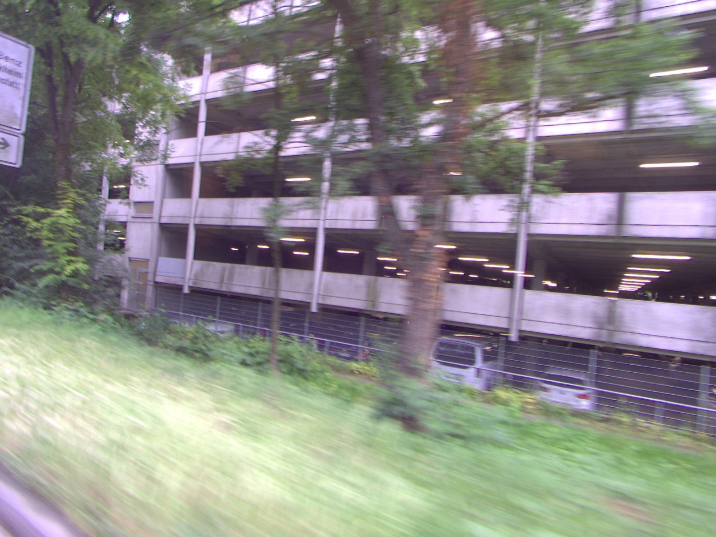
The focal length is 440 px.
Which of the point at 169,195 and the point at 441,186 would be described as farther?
the point at 169,195

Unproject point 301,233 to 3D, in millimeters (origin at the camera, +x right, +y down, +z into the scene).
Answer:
(-2580, -1529, 20325)

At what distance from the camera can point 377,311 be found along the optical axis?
15997 millimetres

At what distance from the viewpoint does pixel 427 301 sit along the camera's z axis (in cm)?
550

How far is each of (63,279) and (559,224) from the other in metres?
12.8

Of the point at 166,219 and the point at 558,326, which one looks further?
the point at 166,219

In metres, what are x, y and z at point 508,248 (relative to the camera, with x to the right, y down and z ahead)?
(5.78, -0.75, 17.05)

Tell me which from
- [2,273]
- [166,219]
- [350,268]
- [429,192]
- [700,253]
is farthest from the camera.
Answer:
[350,268]

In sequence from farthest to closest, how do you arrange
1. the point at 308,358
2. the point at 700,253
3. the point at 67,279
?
the point at 308,358 > the point at 700,253 > the point at 67,279

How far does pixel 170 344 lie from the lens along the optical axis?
53.9 ft

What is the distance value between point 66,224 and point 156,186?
538 inches

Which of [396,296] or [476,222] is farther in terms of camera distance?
[396,296]

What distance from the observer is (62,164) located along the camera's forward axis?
9974mm

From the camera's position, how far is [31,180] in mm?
10994

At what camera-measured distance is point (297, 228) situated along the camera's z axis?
18099 millimetres

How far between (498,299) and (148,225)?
1765cm

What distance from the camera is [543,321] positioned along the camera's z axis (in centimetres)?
1309

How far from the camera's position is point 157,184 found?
22.3 meters

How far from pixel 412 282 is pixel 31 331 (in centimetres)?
554

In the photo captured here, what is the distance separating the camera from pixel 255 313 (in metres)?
19.0

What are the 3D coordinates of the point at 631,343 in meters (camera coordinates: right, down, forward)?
(7.40, 1.95, 11.94)

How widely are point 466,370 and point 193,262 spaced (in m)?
13.6

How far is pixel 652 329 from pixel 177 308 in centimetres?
2111
